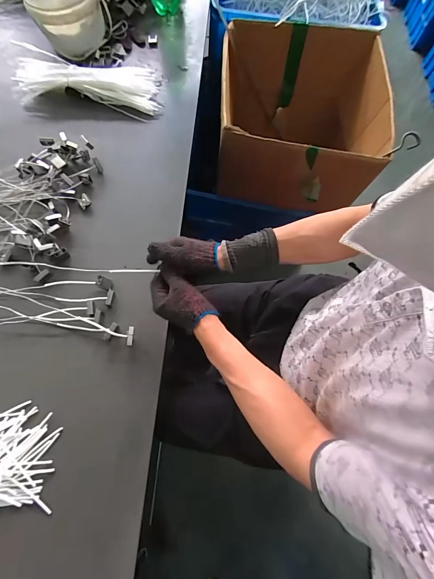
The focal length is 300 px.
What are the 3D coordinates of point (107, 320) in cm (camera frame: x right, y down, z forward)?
(-23.7, 6.4, 63.2)

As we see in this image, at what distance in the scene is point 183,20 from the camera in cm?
93.5

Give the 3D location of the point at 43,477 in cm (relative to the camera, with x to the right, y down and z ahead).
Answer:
(-32.6, 35.0, 56.7)

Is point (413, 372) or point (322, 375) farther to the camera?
point (322, 375)

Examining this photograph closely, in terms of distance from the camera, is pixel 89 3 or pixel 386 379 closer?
pixel 386 379

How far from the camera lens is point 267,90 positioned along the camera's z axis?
1.093 m

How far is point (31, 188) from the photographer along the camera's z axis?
701mm

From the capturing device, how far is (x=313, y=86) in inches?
42.09

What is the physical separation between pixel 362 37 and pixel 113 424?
1.352 metres

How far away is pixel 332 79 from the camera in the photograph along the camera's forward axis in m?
1.054

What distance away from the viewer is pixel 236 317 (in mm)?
663

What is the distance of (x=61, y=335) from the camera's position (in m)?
0.636

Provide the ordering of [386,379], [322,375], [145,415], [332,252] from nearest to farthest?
[386,379] → [322,375] → [332,252] → [145,415]

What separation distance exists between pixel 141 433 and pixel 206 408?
14.1cm

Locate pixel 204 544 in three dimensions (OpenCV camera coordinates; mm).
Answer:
(-52, 956, 1181)

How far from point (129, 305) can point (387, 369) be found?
49.8cm

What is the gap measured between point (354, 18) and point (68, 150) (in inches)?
46.36

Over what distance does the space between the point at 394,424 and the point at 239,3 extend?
4.621 ft

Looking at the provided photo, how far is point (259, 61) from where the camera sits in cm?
99.6

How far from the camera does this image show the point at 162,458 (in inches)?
46.24

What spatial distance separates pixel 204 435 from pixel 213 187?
0.967 metres

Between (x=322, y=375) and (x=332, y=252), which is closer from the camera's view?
(x=322, y=375)

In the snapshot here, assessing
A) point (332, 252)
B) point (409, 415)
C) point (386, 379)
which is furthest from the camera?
point (332, 252)
